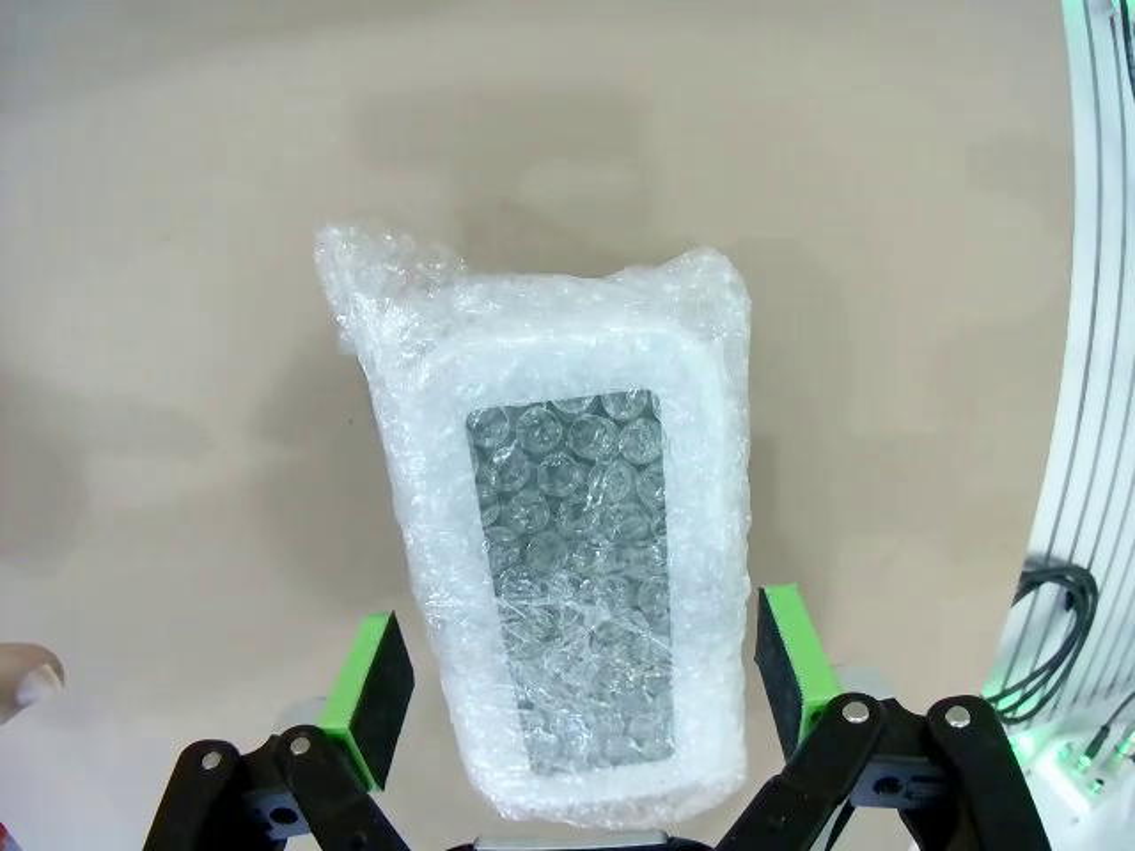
Input: I'm curious how wide the wrap at (571, 568) is. [centimeters] Number only.
Output: 7.9
Input: Give the depth of the wrap at (571, 568) relative to the camera. [centimeters] Number only.
Output: 14.2
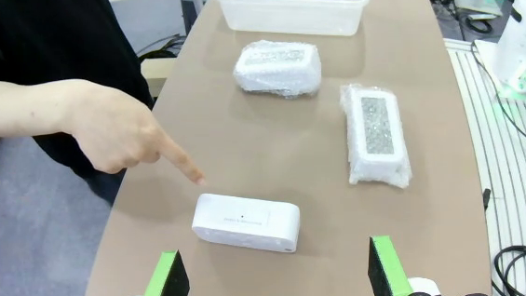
Input: Give the depth of the bare white clock at (246, 222) relative to the camera. [centimeters] Number only.
Output: 40.8
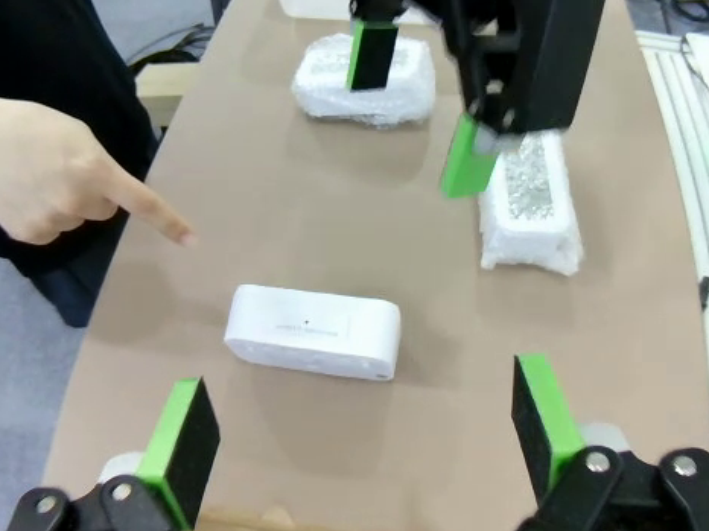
Input: Give the depth of the bare clock at (312, 330) relative to the camera. [centimeters] Number only.
Output: 40.9
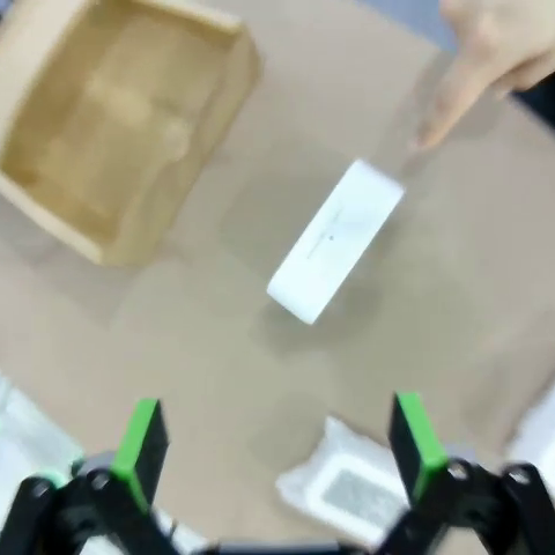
Input: Give the depth of the box at (110, 127) relative to the camera. [centimeters] Number only.
Output: 42.3
